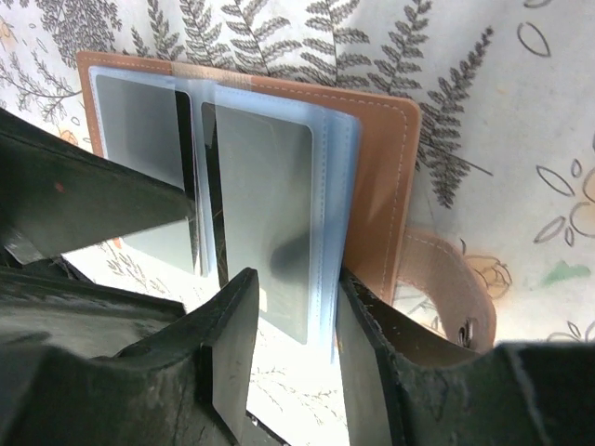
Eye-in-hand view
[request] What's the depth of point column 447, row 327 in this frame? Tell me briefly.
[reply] Somewhere near 5.0 inches.
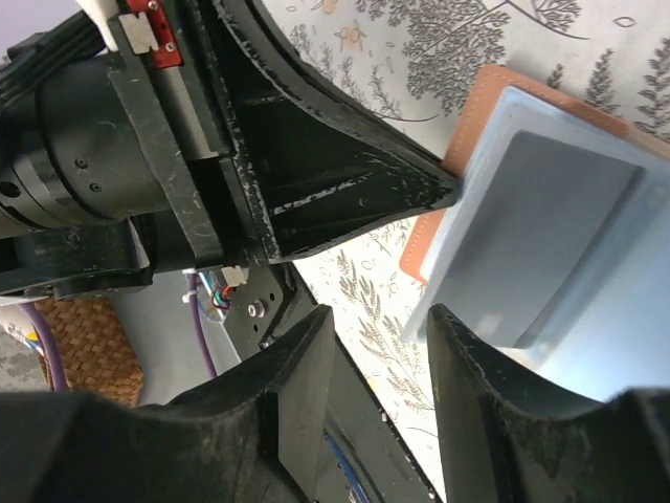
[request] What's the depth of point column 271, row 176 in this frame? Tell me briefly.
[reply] Somewhere near 6.6 inches.
